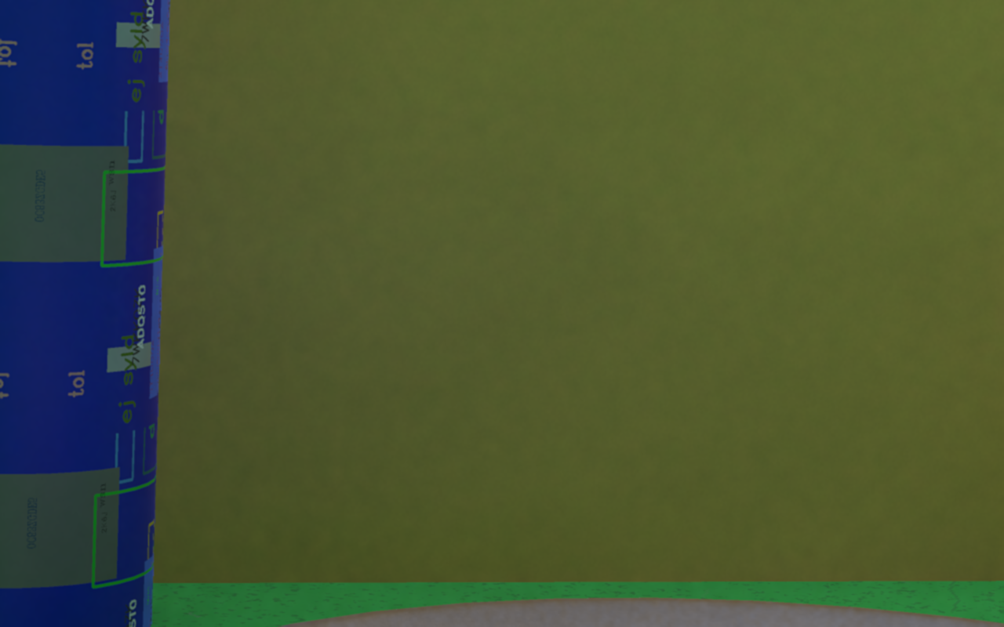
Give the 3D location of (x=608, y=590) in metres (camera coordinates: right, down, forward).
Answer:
(0.021, 0.055, 0.549)

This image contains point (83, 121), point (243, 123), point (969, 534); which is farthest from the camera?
point (969, 534)

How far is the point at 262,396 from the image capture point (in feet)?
1.77

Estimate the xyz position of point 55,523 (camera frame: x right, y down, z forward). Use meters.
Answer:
(-0.072, 0.034, 0.450)

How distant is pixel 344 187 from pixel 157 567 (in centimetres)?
8.2

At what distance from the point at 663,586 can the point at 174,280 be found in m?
0.12

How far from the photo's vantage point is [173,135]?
1.737ft

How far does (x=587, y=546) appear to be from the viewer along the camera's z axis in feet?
1.82

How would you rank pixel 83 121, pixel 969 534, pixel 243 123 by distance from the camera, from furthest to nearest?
pixel 969 534
pixel 243 123
pixel 83 121

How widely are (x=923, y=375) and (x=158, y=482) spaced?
0.16 metres

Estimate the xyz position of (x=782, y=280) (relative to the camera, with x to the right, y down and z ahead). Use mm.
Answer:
(56, -7, 559)

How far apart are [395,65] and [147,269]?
0.309ft

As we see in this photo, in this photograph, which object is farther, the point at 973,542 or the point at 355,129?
the point at 973,542

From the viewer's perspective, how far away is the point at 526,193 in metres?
0.55

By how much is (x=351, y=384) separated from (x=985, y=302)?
0.432 ft

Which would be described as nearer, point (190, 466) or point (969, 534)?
point (190, 466)

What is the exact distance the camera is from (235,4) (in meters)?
0.53

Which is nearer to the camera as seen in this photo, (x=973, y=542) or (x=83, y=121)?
(x=83, y=121)

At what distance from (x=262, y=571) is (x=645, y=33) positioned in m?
0.13

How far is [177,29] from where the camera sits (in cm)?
52.8

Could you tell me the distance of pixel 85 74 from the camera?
0.45 m

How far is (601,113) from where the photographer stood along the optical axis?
54.7 centimetres

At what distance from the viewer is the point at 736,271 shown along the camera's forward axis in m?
0.56
